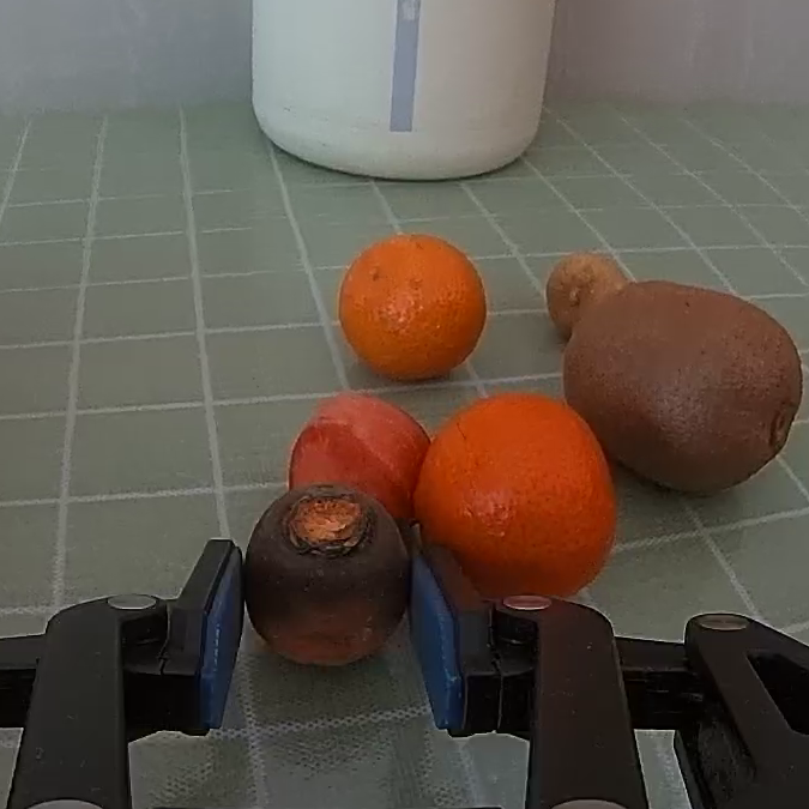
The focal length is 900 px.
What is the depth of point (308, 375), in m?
0.24
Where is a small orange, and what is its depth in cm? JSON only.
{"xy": [411, 307], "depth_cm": 21.9}
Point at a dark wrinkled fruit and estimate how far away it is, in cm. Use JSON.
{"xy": [325, 567], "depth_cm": 13.4}
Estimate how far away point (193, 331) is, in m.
0.26
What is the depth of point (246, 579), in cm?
13.9
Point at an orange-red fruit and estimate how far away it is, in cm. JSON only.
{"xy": [358, 442], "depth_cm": 17.3}
